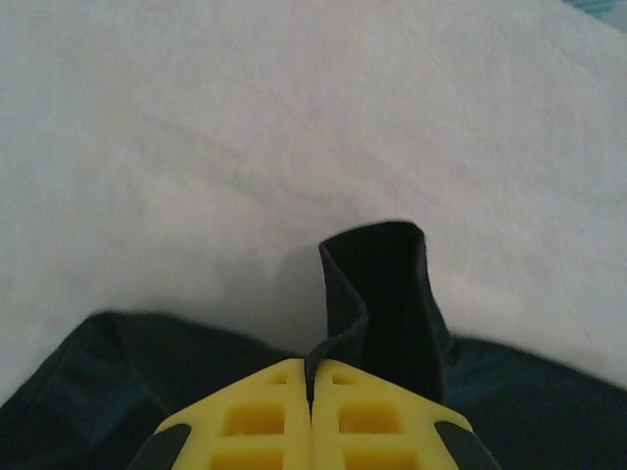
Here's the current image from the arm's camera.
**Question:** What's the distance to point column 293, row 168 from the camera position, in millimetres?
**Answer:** 264mm

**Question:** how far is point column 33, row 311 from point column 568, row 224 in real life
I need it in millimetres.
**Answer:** 378mm

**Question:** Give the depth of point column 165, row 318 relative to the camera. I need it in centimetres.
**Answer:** 23.7cm

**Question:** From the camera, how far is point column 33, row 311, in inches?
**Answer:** 9.0in

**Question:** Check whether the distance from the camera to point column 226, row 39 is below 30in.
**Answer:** yes

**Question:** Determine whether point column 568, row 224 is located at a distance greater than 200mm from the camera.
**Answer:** yes

